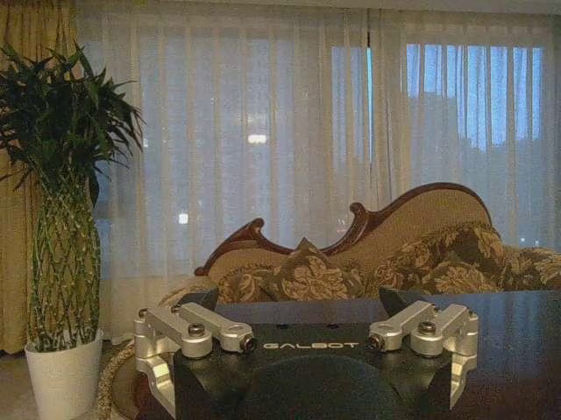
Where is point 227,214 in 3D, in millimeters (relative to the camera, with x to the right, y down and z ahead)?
(-398, 5, 2523)

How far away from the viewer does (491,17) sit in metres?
2.646

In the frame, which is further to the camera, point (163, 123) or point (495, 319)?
point (163, 123)

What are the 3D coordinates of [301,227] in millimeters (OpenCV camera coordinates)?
(147, 103, 2576)

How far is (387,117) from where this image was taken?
102.90 inches

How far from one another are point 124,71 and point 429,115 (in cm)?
226.0

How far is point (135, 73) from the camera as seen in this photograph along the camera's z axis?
238.7cm

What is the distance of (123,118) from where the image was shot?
5.659ft

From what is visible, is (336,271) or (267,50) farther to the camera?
(267,50)

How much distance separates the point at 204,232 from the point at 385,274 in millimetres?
1359

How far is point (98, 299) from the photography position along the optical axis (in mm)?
1792

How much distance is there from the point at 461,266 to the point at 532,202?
1599 millimetres

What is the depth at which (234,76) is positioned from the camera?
2.464 metres

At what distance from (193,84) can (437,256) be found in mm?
1943

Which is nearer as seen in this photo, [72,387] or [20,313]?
[72,387]

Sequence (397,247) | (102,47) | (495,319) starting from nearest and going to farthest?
(495,319)
(397,247)
(102,47)

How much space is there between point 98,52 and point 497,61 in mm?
2949

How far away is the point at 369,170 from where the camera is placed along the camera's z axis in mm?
2607

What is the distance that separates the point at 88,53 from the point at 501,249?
2.778 meters

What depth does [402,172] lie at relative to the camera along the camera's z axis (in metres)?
2.646

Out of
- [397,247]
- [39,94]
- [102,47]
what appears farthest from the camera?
[102,47]

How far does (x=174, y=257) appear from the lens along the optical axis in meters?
2.494

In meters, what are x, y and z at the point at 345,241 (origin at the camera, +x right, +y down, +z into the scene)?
(0.358, 0.157, 1.953)
